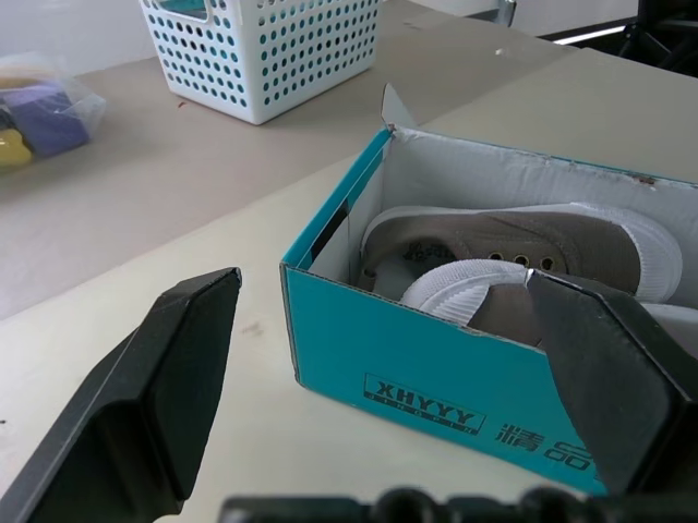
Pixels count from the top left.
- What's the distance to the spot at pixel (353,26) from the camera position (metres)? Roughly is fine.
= 0.41
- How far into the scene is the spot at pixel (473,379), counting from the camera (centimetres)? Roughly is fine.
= 14
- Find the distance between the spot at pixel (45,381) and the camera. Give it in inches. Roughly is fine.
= 8
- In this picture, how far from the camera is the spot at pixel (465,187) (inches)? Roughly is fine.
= 9
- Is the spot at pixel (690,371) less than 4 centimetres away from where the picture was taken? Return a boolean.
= false
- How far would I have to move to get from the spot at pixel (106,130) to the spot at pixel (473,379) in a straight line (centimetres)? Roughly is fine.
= 36
